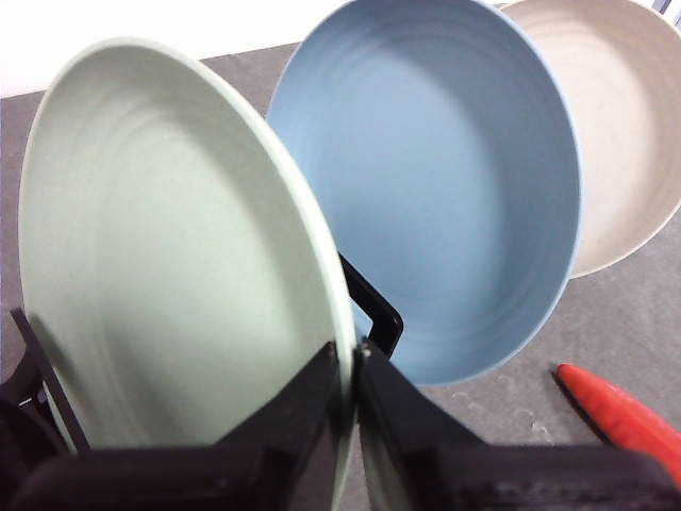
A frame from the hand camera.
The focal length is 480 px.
lens-to-green plate @ <161, 266> distance	0.181 metres
larger camera distance pixel <654, 254> or the blue plate @ <448, 192>	pixel <654, 254>
camera proximity pixel <241, 43> vs pixel <178, 408>	pixel <178, 408>
the green plate @ <161, 266> → the blue plate @ <448, 192> length	0.154 metres
